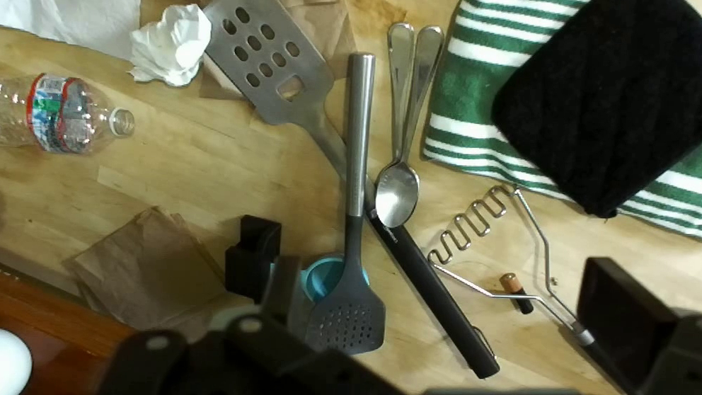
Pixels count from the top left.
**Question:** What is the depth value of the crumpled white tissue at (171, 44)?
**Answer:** 47.2 cm

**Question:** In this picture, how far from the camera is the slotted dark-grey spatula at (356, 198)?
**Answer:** 51.9 cm

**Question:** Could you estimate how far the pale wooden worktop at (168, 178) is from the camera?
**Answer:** 57.9 cm

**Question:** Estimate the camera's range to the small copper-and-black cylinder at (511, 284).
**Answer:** 55.6 cm

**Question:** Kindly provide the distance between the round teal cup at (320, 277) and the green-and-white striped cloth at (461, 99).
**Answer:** 23.7 cm

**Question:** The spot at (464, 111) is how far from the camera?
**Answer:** 47.6 cm

